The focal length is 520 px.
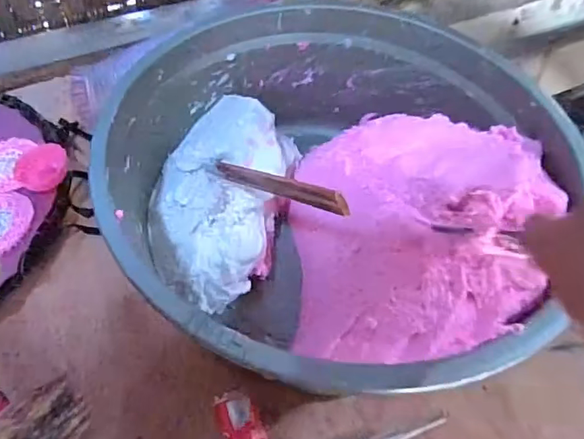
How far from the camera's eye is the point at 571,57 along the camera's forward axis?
134.1 centimetres

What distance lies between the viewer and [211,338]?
349mm

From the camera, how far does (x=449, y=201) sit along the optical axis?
45.5 cm

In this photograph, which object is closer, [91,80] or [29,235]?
[29,235]

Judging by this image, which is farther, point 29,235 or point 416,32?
point 416,32

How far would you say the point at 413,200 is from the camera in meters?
0.471

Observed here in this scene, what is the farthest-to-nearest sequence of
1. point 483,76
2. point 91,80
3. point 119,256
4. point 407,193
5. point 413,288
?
1. point 91,80
2. point 483,76
3. point 407,193
4. point 413,288
5. point 119,256

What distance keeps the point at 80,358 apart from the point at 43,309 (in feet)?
0.230

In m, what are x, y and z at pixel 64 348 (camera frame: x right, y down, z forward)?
(-0.229, 0.130, 0.507)

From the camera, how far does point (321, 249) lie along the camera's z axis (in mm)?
536

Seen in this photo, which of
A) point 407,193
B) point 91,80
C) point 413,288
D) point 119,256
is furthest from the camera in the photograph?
point 91,80

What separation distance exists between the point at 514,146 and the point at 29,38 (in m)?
0.774

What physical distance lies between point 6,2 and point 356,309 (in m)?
0.755

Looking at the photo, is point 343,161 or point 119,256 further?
point 343,161

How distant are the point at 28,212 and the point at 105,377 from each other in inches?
7.65

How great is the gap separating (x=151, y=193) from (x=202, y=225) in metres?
0.082

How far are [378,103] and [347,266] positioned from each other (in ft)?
0.820

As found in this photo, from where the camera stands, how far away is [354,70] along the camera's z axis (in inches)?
24.70

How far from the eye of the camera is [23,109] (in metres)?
0.629

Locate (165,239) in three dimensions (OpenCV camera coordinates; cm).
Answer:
(-13.0, 2.0, 51.7)

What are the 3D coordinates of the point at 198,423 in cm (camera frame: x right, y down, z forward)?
(-8.8, 18.4, 48.6)

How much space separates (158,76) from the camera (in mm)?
525

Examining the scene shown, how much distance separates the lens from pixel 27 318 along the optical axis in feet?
1.703
